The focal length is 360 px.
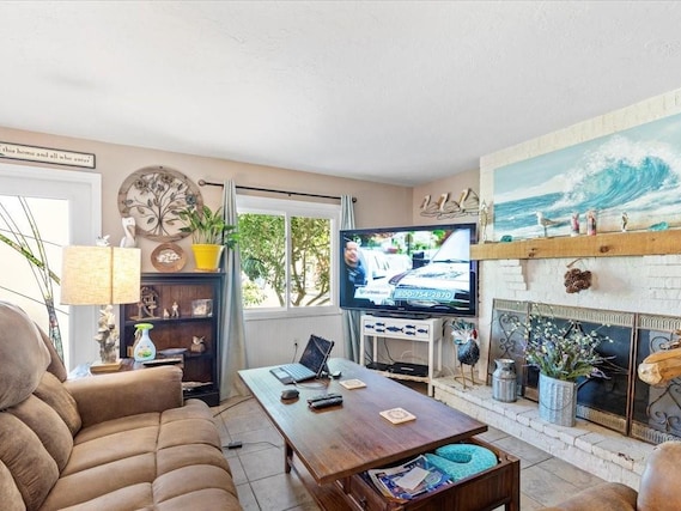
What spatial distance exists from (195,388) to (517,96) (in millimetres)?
3289

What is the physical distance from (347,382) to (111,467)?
1133 millimetres

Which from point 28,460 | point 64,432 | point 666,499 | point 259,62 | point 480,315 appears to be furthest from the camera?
point 480,315

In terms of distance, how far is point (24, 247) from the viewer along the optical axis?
9.28 feet

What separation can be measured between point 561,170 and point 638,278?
916mm

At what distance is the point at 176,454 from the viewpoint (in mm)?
1459

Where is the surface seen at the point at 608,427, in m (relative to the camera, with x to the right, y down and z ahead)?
(1.71, 1.10, 2.20)

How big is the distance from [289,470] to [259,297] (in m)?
1.86

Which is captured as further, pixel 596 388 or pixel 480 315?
pixel 480 315

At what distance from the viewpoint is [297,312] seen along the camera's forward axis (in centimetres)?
379

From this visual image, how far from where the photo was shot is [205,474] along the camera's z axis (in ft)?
4.35

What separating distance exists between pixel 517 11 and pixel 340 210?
2712mm

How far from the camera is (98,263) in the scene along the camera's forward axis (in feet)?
6.75

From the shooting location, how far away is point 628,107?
219cm

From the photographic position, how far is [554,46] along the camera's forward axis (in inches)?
63.5

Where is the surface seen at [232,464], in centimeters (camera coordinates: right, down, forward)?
(-66, 129, 223)

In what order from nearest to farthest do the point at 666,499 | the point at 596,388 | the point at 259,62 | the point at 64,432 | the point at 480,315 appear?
the point at 666,499 < the point at 64,432 < the point at 259,62 < the point at 596,388 < the point at 480,315

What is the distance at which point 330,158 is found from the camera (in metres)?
3.36

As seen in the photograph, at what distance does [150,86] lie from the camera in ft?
6.77

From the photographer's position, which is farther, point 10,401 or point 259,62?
point 259,62

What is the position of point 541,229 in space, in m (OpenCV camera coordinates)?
(1.57, -0.20, 2.70)

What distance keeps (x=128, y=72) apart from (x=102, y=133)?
1.14m

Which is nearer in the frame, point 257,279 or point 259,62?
point 259,62
